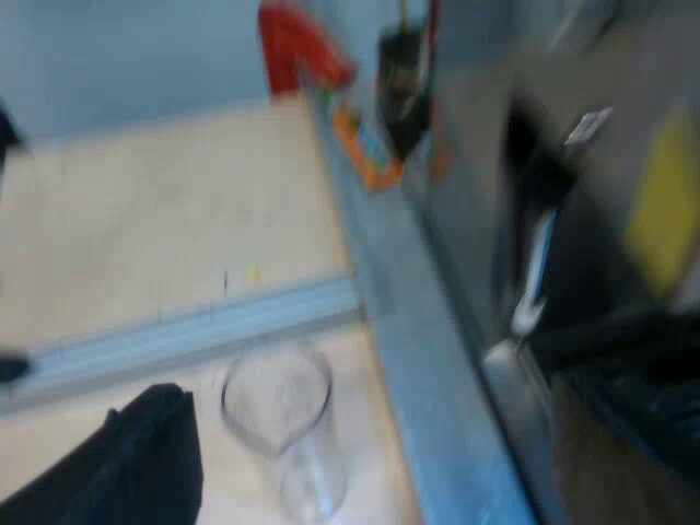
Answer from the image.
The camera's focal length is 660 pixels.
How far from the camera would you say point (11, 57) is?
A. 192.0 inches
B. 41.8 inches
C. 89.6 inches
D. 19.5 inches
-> B.
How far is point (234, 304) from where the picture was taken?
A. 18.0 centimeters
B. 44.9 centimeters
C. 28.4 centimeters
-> B.
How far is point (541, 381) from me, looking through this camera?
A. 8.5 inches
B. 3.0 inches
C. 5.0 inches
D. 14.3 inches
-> D.
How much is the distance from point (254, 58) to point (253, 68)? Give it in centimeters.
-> 1.9 centimeters
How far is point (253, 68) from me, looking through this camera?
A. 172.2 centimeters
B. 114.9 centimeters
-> B.
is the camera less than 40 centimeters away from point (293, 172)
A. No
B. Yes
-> A.
